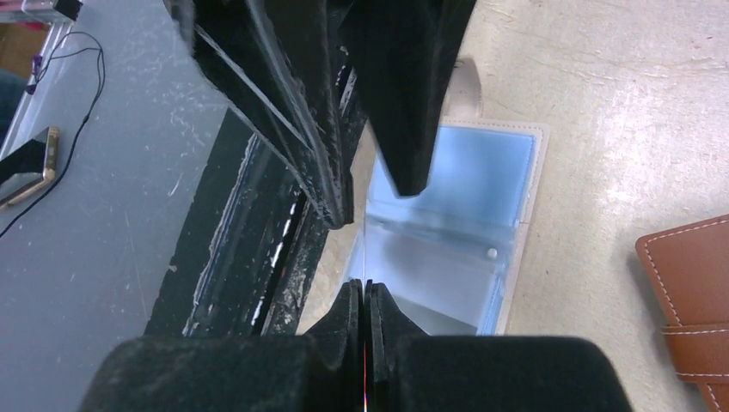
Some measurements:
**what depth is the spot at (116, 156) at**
Roughly 40.8 centimetres

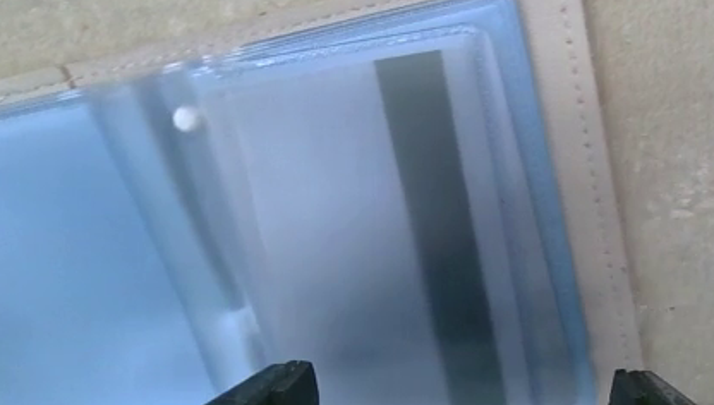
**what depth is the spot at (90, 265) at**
Roughly 17.0 centimetres

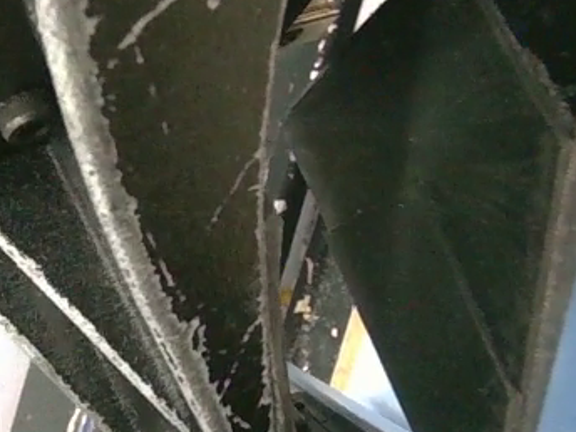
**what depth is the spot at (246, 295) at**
Roughly 7.4 centimetres

